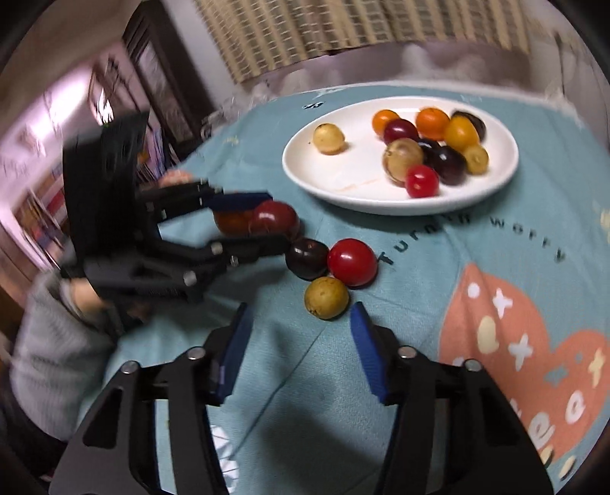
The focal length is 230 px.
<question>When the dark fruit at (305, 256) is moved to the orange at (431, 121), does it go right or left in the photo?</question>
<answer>right</answer>
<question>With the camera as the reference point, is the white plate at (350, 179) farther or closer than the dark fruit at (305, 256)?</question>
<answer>farther</answer>
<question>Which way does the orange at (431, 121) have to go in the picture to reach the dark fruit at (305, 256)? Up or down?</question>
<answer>down</answer>
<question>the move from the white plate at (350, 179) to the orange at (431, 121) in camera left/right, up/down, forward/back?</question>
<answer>right 9.4 centimeters; up 7.3 centimeters; back 1.6 centimeters</answer>
